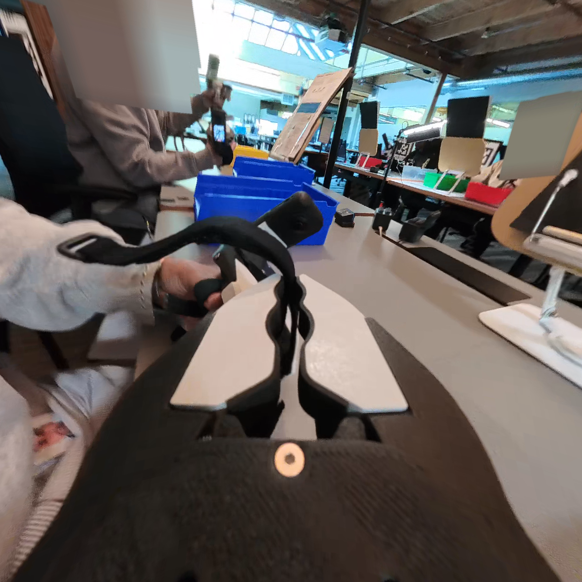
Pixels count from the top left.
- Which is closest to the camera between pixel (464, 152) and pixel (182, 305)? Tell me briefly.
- Closer: pixel (182, 305)
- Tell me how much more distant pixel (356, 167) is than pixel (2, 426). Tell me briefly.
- Something like 2477 mm.
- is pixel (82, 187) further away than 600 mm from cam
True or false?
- True
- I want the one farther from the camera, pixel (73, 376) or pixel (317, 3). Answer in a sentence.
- I'd go with pixel (317, 3).
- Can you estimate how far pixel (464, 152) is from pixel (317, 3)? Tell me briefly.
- 5413 mm or so.
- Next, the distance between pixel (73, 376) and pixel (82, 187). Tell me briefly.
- Looks like 751 mm.
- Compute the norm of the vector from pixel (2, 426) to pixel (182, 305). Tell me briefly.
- Straight line: 158 mm.
